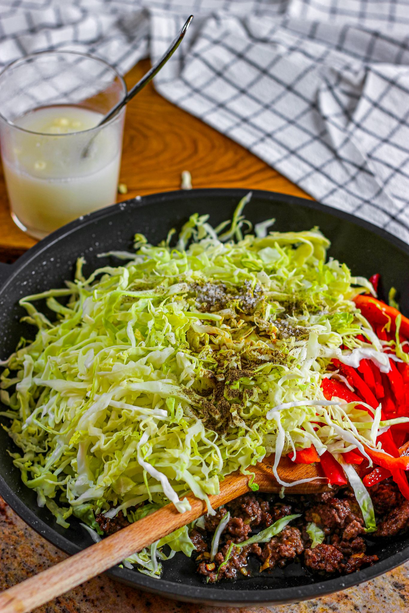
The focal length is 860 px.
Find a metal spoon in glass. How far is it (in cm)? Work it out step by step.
Pixel: (142, 81)
Edges: (81, 156), (192, 16)
Size in pixels = √((192 - 81)² + (156 - 16)²) = 179 px
Physical size ≈ 11.0 cm
Depth = focal length × physical size / size in pixels = 860 × 11.0 / 179 = 52.8 cm
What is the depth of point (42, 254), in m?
0.51
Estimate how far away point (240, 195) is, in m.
0.55
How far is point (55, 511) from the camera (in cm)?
43.8
